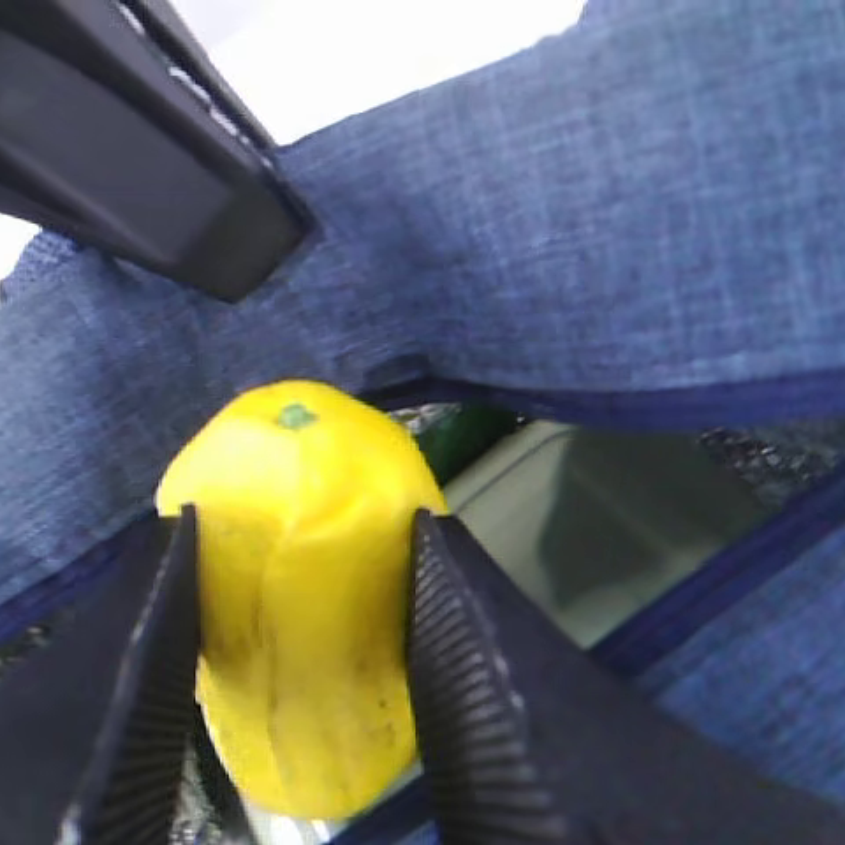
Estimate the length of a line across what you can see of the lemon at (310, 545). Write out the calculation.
Real size ≈ 6.2 cm
Opposite edges: (277, 382), (364, 805)
Size in the image = √((364 - 277)² + (805 - 382)²) = 432 px
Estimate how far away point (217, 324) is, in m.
0.15
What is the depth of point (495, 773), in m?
0.07
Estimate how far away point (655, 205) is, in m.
0.12
